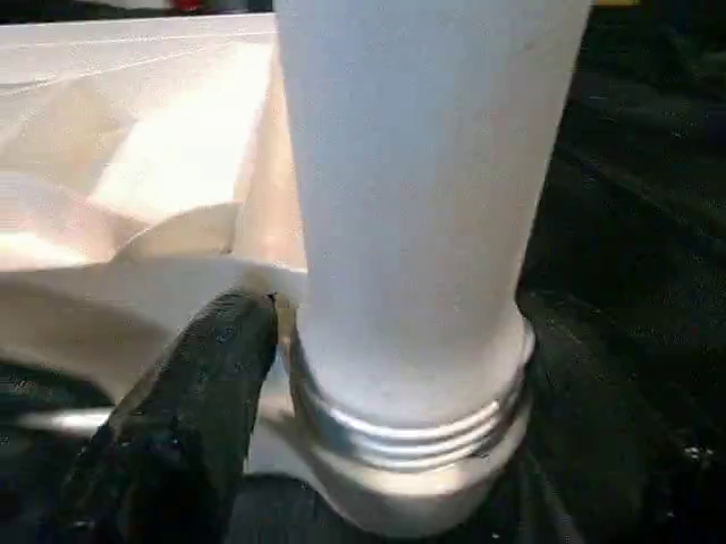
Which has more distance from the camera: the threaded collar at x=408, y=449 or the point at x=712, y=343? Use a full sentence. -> Of the point at x=712, y=343 and the threaded collar at x=408, y=449, the one with the larger depth is the point at x=712, y=343.
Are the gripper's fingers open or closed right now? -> At least partly open
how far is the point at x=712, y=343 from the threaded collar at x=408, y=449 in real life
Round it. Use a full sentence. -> The segment joining the threaded collar at x=408, y=449 and the point at x=712, y=343 has a length of 16 centimetres.
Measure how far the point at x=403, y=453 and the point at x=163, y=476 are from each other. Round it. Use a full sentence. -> The estimated distance from the point at x=163, y=476 to the point at x=403, y=453 is 4 centimetres.
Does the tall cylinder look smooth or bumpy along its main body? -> Smooth
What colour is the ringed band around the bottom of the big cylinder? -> The ringed band is a shiny silver colour.
